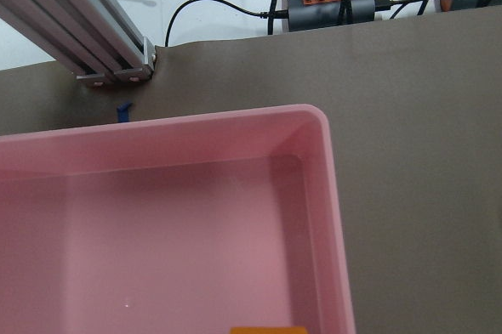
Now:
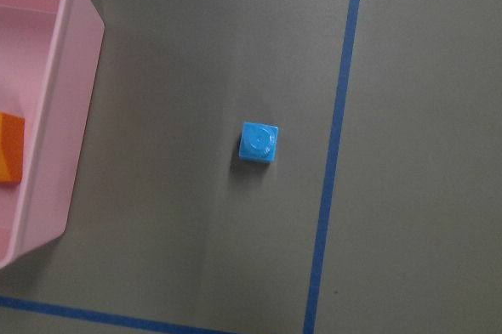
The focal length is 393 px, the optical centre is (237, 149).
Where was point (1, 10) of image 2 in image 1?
[176, 170]
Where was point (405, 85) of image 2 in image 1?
out of view
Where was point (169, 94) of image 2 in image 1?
[409, 225]
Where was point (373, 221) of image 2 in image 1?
out of view
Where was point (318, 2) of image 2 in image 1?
out of view
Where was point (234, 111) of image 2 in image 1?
[498, 228]
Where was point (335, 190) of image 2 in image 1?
out of view
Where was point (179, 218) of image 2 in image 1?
out of view
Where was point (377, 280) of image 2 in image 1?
out of view
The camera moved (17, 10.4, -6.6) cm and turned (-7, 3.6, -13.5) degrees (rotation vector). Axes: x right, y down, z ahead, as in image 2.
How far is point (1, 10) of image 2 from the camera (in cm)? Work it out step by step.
Match in image 1: (176, 170)
Lens distortion: small
Corrected for the turn = (176, 170) rotated by (7, -3.6, 13.5) degrees = (153, 104)
Shift in x = 153 - 1 = 152 px
Pixels from centre = 153 - 237 = -84 px
Depth = (focal length * move right - pixels from centre * move ahead) / shift = (393 * 17 - (-84) * (-6.6)) / 152 = (6681 - 554.4) / 152 = 6126.6 / 152 = 40.3 cm
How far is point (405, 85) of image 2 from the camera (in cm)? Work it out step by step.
Match in image 1: out of view, so can't triangulate
Depth: about 38.8 cm
